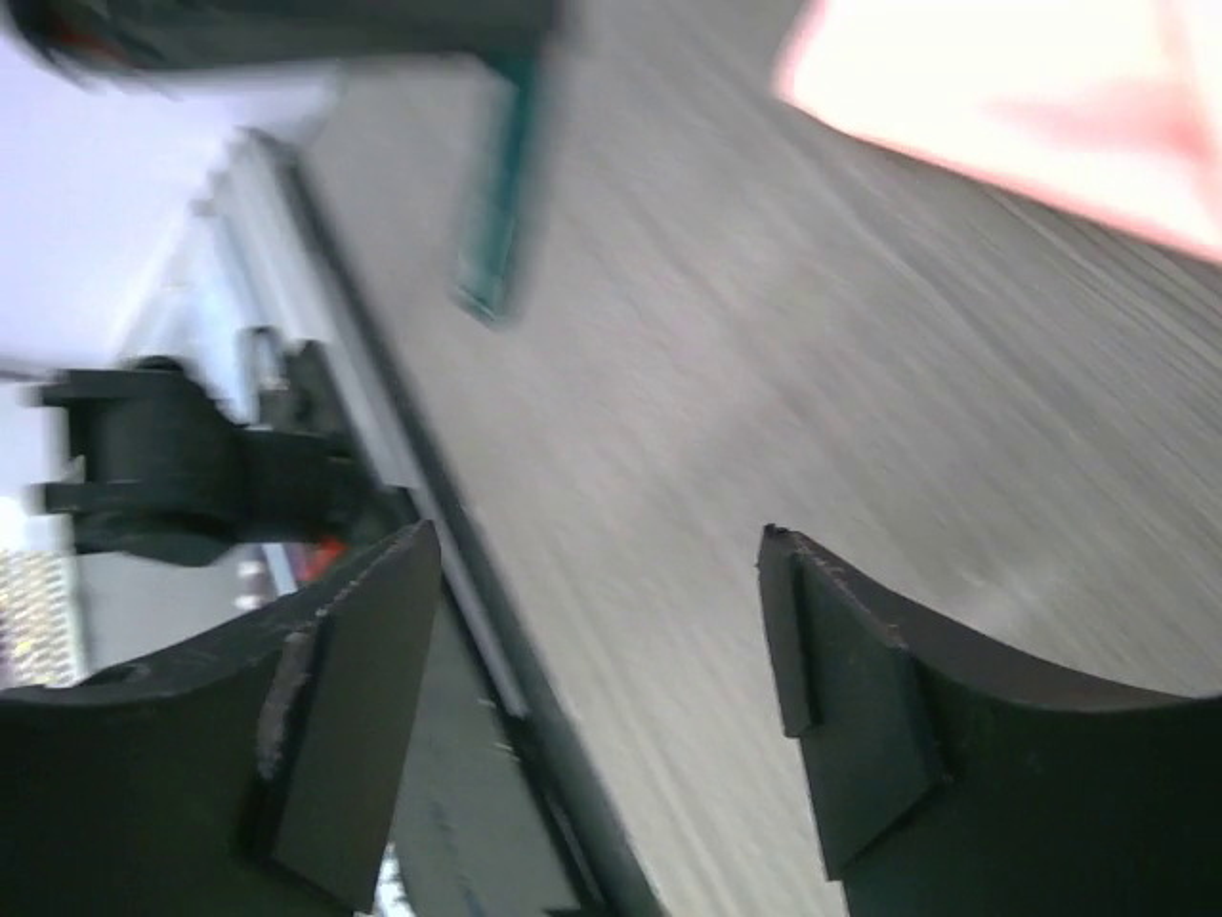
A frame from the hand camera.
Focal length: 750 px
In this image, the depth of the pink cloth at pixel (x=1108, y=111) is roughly twenty-two centimetres.
